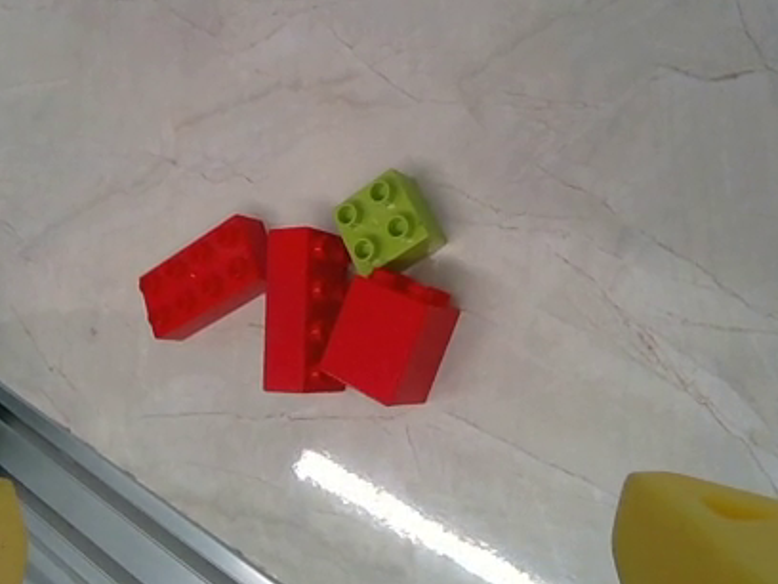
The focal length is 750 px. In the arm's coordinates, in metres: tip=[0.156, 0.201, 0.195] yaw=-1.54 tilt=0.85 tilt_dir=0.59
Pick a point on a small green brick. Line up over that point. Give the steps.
Small green brick: at (386, 224)
Spot straight below the gripper: (610, 443)
Gap right in the picture ≈ -0.069 m
Gap up in the picture ≈ 0.081 m
Picture right, in the arm's axes = (cos(yaw), sin(yaw)) = (cos(-1.54), sin(-1.54)) = (0.031, -1.000)
Picture up, in the arm's axes = (-sin(yaw), cos(yaw)) = (1.000, 0.031)
Move = gap right · picture right + gap up · picture up = -0.069 · (0.031, -1.000) + 0.081 · (1.000, 0.031) = (0.079, 0.072) m
Target = tip + move = (0.156, 0.201) + (0.079, 0.072) = (0.235, 0.273) m
Length of the move = √(0.079² + 0.072²) = 0.107 m
Already lined up (within 0.02 m)? 0.107 ≥ 0.02, so no
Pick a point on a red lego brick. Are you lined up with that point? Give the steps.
Red lego brick: at (218, 271)
Spot straight below the gripper: (610, 443)
Gap right in the picture ≈ -0.152 m
Gap up in the picture ≈ 0.072 m
Picture right, in the arm's axes = (cos(yaw), sin(yaw)) = (cos(-1.54), sin(-1.54)) = (0.031, -1.000)
Picture up, in the arm's axes = (-sin(yaw), cos(yaw)) = (1.000, 0.031)
Move = gap right · picture right + gap up · picture up = -0.152 · (0.031, -1.000) + 0.072 · (1.000, 0.031) = (0.067, 0.154) m
Target = tip + move = (0.156, 0.201) + (0.067, 0.154) = (0.223, 0.355) m
Length of the move = √(0.067² + 0.154²) = 0.168 m
Lined up (within 0.02 m)? 0.168 ≥ 0.02, so no
